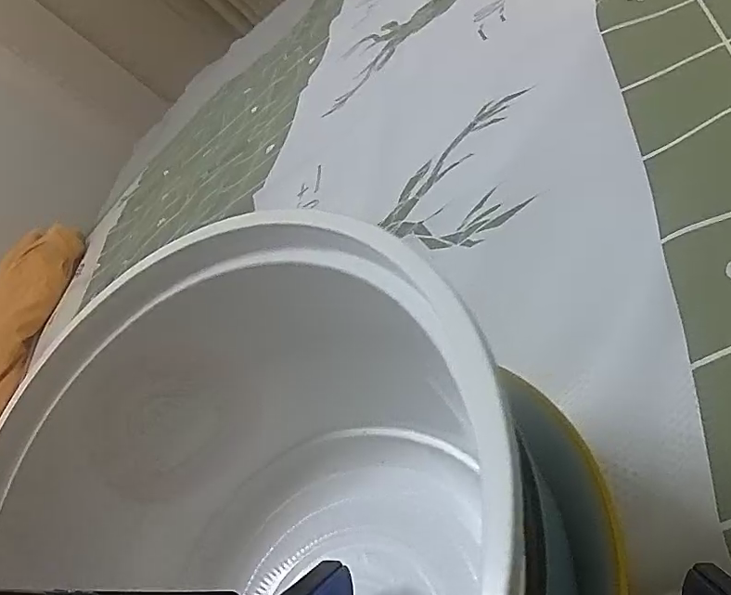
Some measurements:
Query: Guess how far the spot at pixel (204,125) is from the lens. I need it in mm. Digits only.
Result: 1011
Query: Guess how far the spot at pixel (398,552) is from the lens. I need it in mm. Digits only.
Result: 165
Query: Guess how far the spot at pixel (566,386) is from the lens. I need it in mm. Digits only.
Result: 199
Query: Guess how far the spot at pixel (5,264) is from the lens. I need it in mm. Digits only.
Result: 1381
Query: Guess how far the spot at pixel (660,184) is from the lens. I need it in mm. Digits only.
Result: 221
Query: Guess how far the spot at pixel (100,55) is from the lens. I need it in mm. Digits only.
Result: 1905
